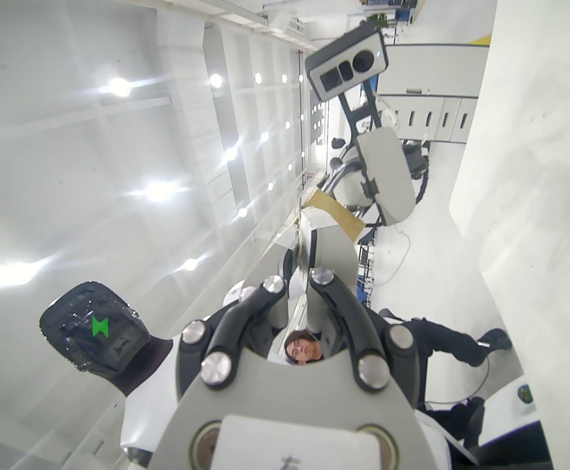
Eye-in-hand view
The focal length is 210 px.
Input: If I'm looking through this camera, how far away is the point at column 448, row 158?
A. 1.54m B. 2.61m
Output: B
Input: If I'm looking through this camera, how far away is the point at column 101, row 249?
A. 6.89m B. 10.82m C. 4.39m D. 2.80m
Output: D
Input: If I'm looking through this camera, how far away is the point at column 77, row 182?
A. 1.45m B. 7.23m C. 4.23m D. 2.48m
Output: D
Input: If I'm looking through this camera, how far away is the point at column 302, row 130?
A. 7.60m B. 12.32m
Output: A
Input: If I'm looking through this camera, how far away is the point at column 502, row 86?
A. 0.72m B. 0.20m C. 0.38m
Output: C
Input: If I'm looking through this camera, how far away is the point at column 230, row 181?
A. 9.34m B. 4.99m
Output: B
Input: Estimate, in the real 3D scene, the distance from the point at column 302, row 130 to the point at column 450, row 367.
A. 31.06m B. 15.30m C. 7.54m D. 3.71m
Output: C
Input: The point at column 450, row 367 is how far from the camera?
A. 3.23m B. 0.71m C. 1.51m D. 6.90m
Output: C
